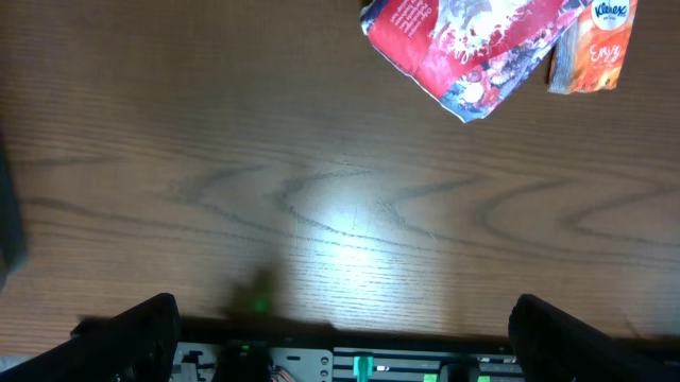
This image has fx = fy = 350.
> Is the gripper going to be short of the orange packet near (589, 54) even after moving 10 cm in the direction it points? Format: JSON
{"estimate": true}
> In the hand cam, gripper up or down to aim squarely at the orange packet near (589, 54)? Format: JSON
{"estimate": "up"}
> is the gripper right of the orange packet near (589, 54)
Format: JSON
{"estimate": false}
